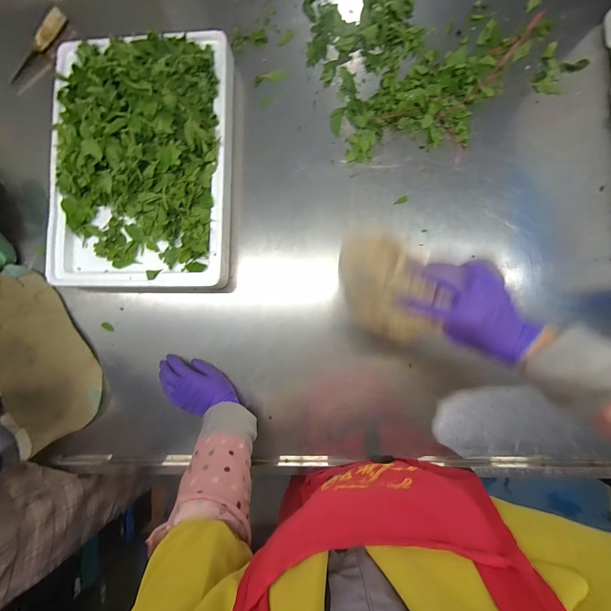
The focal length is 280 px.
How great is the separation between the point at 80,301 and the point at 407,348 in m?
0.705

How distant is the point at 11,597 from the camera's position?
17.12 inches

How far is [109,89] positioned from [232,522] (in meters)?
0.720

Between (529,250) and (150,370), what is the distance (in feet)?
2.687

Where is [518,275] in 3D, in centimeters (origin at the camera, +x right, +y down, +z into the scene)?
(41.1, -5.8, 54.1)

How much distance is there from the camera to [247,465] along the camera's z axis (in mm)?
430

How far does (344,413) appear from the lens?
557 mm

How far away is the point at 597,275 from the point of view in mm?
545

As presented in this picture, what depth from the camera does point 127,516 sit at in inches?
47.23

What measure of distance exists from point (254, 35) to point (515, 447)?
99.2cm

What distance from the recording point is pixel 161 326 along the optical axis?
60.1 centimetres

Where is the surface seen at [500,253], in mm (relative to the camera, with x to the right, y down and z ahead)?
(382, -101, 550)

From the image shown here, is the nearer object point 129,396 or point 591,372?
point 591,372

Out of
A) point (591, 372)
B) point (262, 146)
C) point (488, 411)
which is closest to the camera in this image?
point (591, 372)

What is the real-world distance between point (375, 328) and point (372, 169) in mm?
366

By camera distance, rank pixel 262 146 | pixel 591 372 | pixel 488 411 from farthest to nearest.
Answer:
pixel 262 146
pixel 488 411
pixel 591 372

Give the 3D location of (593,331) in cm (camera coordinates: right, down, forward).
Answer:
(54.8, 4.9, 53.4)

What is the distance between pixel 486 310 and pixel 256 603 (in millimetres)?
344

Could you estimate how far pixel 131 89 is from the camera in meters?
0.508

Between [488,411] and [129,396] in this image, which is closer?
[488,411]

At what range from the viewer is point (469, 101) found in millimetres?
559

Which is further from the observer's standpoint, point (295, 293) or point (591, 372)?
point (295, 293)

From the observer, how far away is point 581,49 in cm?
57.3
